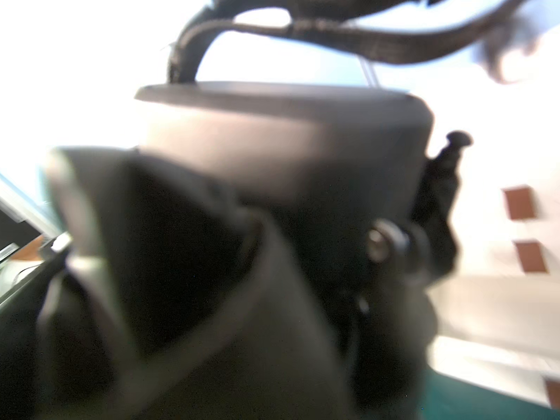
(1) Kindly provide the distance between the spot at (528, 219) and the spot at (524, 269).
A: 131mm B: 220mm C: 78mm D: 46mm
Solution: C
(2) Estimate the camera's range to the spot at (528, 219).
A: 179mm B: 270mm
Solution: B
(3) Depth to the spot at (53, 190), please.
A: 132mm B: 59mm C: 39mm D: 88mm
Solution: B
